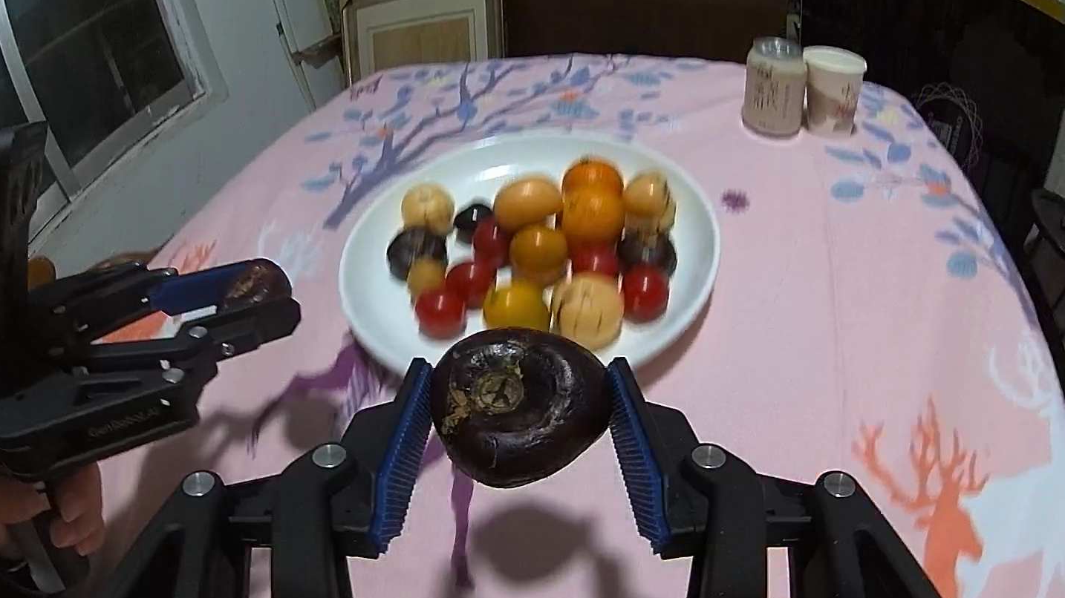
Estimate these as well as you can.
The orange fruit at (x=594, y=212) is the target; the vertical direction the white plate at (x=376, y=303) needs to travel in the image is up.
From the white plate at (x=376, y=303), the spot where the dark fruit at (x=520, y=399) is lies, in the camera's frame, 9.7 centimeters to the right, 0.2 centimeters down and 18.7 centimeters back.
Looking at the image, the dark fruit at (x=520, y=399) is positioned relative to the paper cup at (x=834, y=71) in this vertical direction: down.
The horizontal direction the paper cup must move in the image to reach the white plate at (x=376, y=303) is left.
The orange fruit at (x=594, y=212), compared to the white plate at (x=376, y=303), appears on the right side in the image.
the depth move for the paper cup to reach the dark fruit at (x=520, y=399), relative to the camera, is closer
depth from camera, the orange fruit at (x=594, y=212) vs the dark fruit at (x=520, y=399): farther
